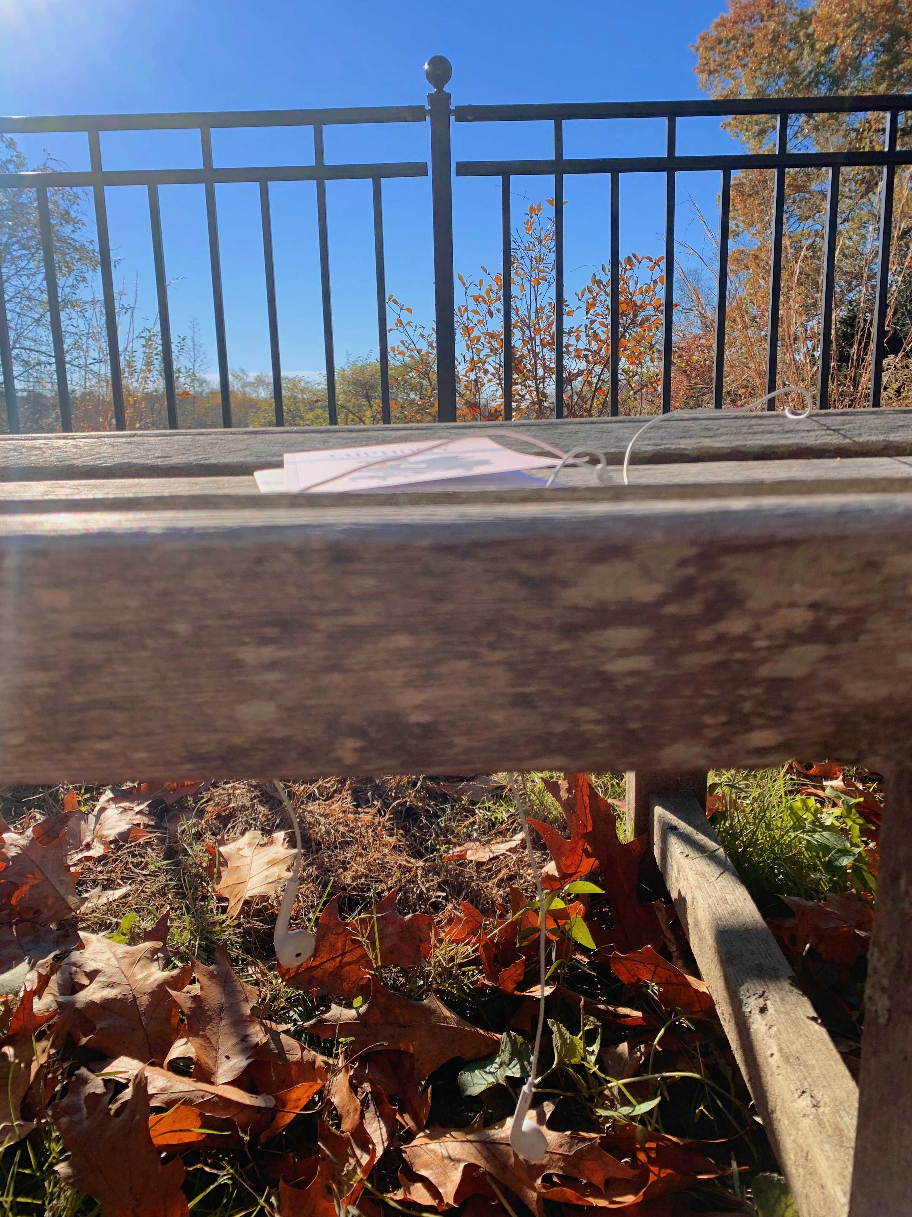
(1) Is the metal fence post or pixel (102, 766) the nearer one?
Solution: pixel (102, 766)
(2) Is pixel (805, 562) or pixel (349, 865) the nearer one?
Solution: pixel (805, 562)
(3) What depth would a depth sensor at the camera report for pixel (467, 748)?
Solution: around 41.0 centimeters
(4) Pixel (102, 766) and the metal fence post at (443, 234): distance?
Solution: around 221.4 centimeters
